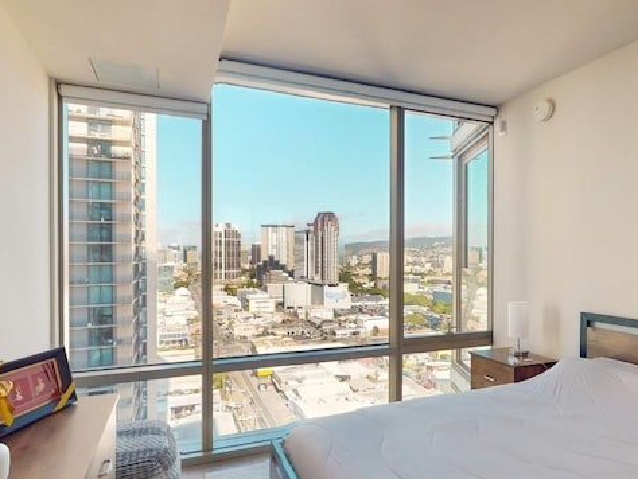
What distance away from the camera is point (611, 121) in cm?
260

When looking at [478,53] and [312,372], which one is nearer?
[478,53]

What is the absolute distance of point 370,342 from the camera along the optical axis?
3.38 meters

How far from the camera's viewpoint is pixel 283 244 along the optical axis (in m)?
3.19

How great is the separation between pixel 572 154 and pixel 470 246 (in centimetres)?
121

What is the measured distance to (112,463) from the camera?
166 cm

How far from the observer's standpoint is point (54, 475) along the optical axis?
115 centimetres

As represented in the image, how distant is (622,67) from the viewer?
8.33 feet

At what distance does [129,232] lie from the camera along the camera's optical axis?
2879mm

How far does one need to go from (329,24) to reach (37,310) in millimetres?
2233

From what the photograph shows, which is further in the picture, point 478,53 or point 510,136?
point 510,136

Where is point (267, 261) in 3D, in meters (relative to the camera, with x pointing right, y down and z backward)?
(-0.38, 0.17, -3.16)

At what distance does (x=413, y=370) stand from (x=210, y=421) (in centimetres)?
167

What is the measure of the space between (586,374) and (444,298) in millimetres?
1548

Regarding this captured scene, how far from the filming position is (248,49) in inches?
109

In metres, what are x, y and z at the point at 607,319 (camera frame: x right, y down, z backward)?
(1.90, 0.53, -2.53)

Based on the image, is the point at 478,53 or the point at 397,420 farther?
the point at 478,53

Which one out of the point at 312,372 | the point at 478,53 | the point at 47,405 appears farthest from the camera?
the point at 312,372

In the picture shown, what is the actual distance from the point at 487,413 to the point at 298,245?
1.83 m

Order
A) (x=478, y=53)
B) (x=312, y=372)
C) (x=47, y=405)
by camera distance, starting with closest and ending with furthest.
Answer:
(x=47, y=405), (x=478, y=53), (x=312, y=372)

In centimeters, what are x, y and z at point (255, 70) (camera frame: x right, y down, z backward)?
(-42, -115, -294)

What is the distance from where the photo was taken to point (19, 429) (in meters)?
1.40

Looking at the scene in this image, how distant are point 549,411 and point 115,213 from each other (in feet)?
9.28
